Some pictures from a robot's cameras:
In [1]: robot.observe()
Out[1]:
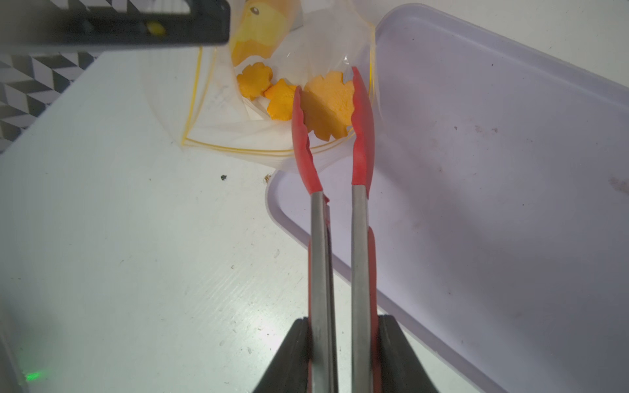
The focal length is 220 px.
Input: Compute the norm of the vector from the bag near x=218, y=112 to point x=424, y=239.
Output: 0.26 meters
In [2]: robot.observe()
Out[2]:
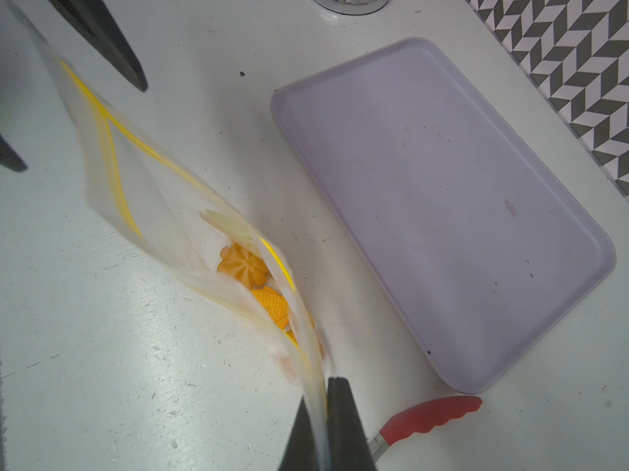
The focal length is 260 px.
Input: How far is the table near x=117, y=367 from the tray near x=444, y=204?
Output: 0.37 meters
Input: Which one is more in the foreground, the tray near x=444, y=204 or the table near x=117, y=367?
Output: The table
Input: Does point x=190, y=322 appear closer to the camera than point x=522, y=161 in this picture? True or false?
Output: True
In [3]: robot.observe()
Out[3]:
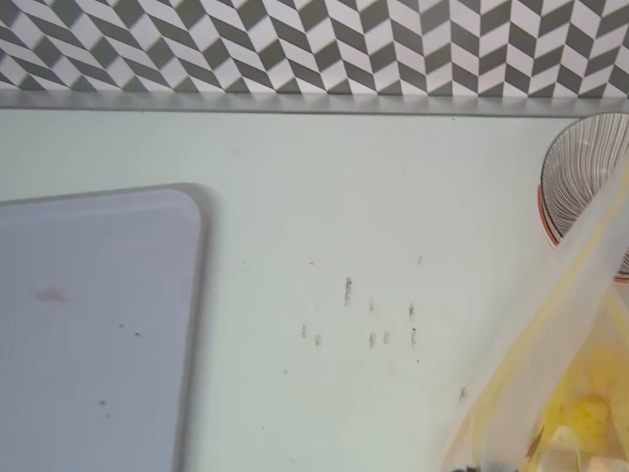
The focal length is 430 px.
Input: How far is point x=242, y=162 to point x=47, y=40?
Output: 0.19 meters
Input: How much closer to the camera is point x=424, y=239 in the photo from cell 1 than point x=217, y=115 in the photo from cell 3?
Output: 0.26 meters
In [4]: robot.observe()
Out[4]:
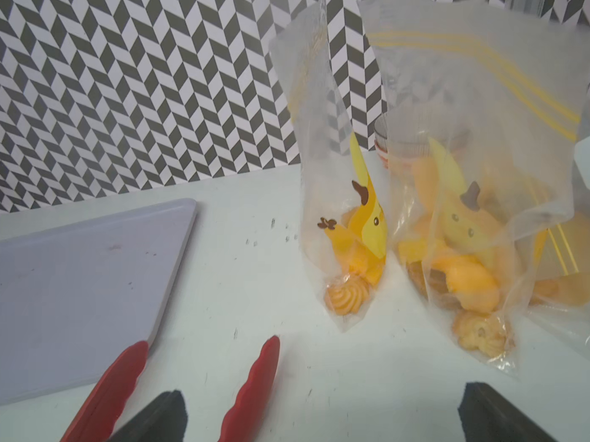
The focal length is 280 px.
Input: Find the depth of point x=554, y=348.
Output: 0.18 meters
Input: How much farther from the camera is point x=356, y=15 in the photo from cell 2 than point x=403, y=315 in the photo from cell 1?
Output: 0.25 meters
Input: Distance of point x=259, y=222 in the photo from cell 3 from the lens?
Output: 0.39 meters
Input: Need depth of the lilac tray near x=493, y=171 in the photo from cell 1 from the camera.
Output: 0.20 meters
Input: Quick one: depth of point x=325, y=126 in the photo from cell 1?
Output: 0.14 meters
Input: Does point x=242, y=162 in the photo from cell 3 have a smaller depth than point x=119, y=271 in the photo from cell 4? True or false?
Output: False
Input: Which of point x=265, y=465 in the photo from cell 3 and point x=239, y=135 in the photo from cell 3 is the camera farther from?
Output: Point x=239, y=135 in the photo from cell 3
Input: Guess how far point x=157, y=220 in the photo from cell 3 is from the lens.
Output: 0.41 meters
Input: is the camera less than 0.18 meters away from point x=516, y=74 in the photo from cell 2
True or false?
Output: False
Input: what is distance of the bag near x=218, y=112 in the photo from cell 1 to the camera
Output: 0.26 meters
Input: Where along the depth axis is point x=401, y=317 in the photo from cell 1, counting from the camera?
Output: 0.19 meters
